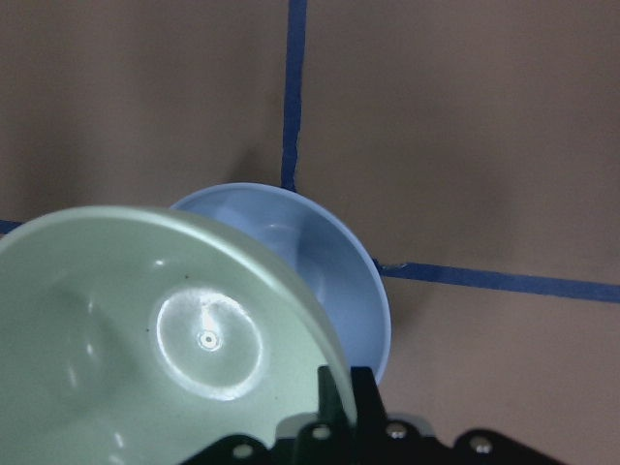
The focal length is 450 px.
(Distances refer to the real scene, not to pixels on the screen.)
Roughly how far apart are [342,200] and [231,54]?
10.2 cm

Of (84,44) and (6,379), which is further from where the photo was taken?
(84,44)

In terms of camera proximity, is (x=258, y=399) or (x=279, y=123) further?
(x=279, y=123)

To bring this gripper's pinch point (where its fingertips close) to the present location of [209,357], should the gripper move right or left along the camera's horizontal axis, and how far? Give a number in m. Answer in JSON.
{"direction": "left", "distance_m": 0.055}

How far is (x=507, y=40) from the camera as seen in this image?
0.219 m

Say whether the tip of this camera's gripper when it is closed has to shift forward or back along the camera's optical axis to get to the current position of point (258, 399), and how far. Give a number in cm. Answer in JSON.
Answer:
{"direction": "forward", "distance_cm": 2.4}

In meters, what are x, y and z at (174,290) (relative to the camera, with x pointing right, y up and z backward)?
(-0.055, -0.023, -0.179)

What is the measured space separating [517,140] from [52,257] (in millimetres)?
211

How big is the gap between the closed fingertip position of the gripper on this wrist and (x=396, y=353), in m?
0.110

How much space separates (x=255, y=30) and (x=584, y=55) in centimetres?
16.5

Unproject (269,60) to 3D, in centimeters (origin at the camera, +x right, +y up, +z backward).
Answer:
(-2.3, 9.4, -24.6)

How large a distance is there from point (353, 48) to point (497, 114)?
81 millimetres

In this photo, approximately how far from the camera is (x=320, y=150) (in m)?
0.250

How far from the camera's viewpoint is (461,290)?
247mm

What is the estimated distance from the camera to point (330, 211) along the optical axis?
0.836ft

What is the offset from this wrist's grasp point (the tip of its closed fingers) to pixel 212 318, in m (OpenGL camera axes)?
(-0.052, 0.022, -0.025)

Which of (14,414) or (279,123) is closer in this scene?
(14,414)

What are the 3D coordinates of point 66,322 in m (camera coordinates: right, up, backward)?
(-0.090, -0.033, -0.165)

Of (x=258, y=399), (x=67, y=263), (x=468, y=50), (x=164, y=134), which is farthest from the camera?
(x=164, y=134)

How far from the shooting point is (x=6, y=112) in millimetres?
290

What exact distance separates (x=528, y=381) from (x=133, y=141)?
26.8 centimetres

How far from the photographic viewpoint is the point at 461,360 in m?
0.255

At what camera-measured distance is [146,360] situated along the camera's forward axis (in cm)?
18.6

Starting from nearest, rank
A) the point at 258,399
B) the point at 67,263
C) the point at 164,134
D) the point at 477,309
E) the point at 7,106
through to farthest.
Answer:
the point at 67,263 → the point at 258,399 → the point at 477,309 → the point at 164,134 → the point at 7,106

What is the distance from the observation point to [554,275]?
235mm

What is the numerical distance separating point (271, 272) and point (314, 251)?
0.125 m

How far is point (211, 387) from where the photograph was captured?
0.625 feet
